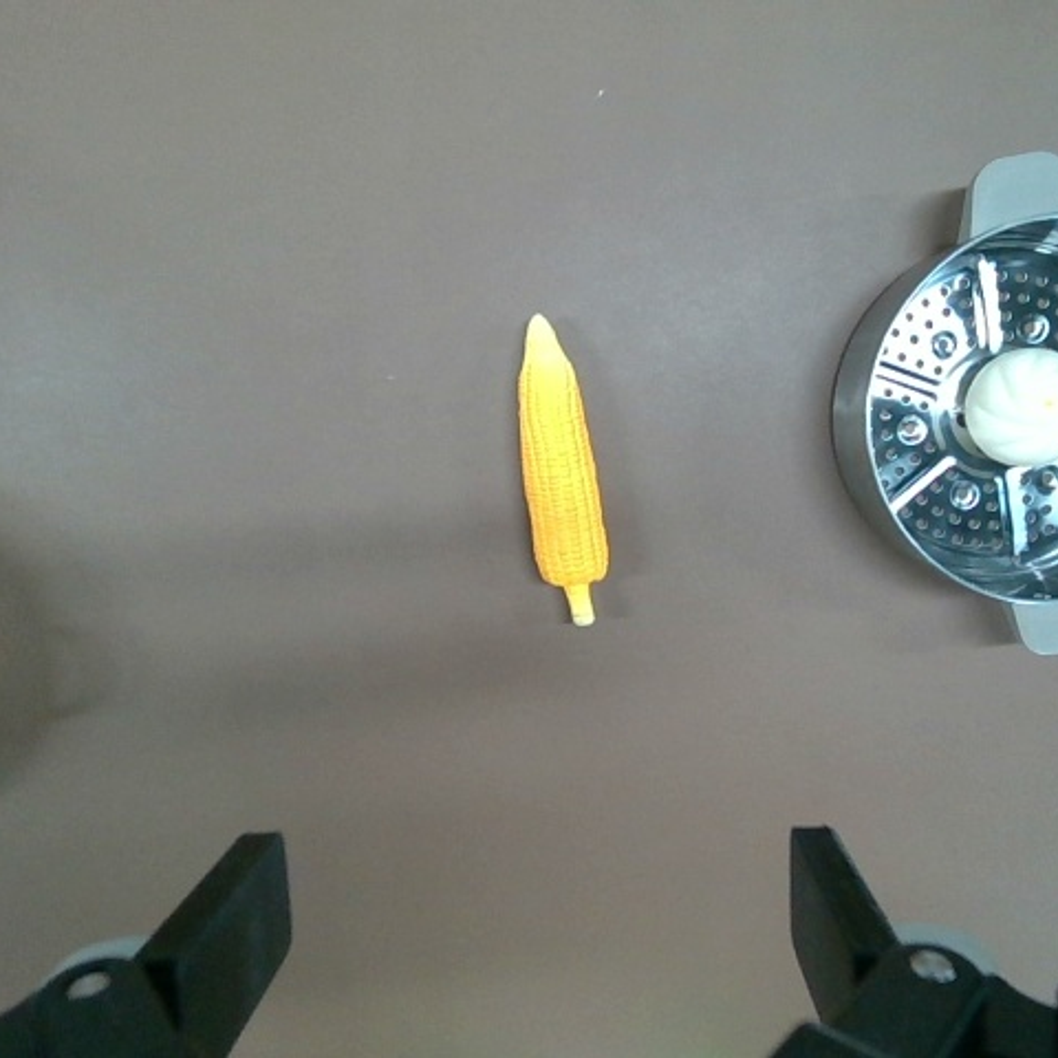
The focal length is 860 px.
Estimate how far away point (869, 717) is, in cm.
62.6
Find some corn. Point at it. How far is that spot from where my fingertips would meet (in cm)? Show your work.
Where the fingertips would meet: pixel (542, 843), depth ≈ 16.4 cm
Corn: pixel (556, 452), depth ≈ 55.6 cm
Forward = object depth − fingertip depth = 55.6 − 16.4 = 39.2 cm
Right of the fingertips ≈ -1.6 cm
Down from the fingertips ≈ -11.1 cm
Distance = √(forward² + right² + down²) = √(39.2² + (-1.6)² + (-11.1)²) = 40.8 cm
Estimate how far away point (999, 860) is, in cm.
64.4
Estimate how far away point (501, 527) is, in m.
0.605
